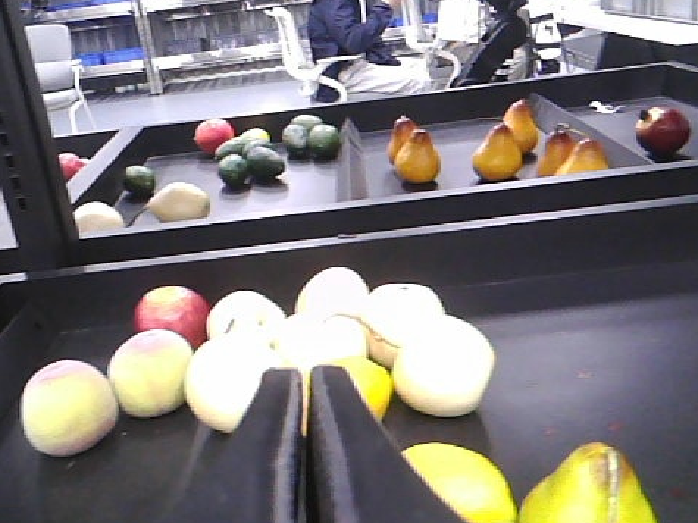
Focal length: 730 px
At what distance from the camera does the surface at (610, 517) appear, in millimetres? Digits only.
406
How far away does the surface at (642, 522) sit from the point where this was shot, in millimetres? Digits only.
422
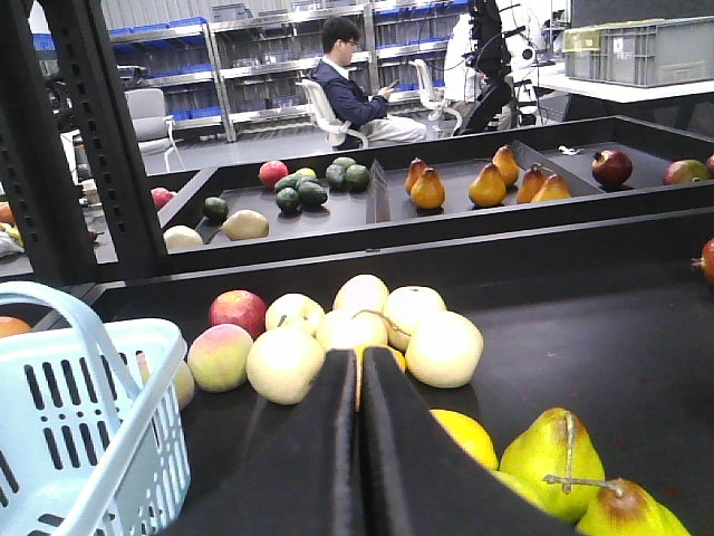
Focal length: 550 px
At what distance from the camera does the surface at (224, 504) appear, in millimetres? Digits only.
63
How far away does the surface at (220, 407) sit from the point where this was shot, in millimetres? Digits only.
622
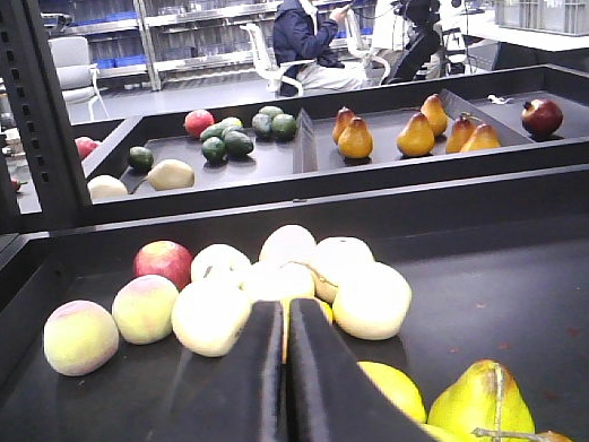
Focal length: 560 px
At what distance from the camera does the surface at (432, 173) appear, in millimetres? Digits only.
916
How far away does the surface at (424, 370) sit from the point where this was shot, in millimetres? Digits only.
554
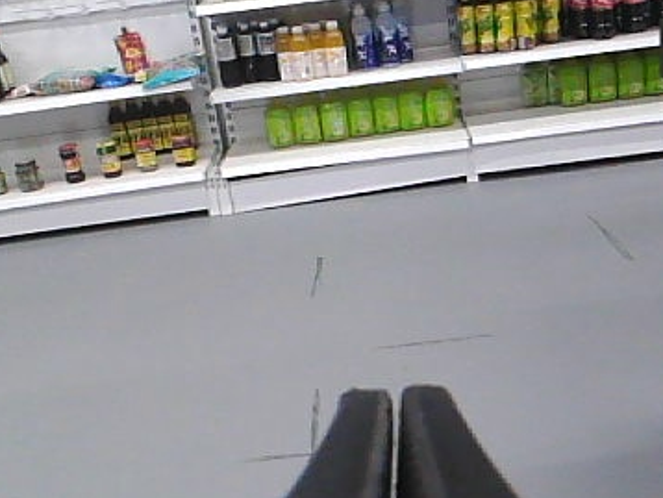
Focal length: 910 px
At what distance from the camera does the surface at (269, 232) appear, in millimetres? Digits only.
2998
How far away does the surface at (4, 428) sit from the point where this was shot, in millimetres? Digits only.
2059
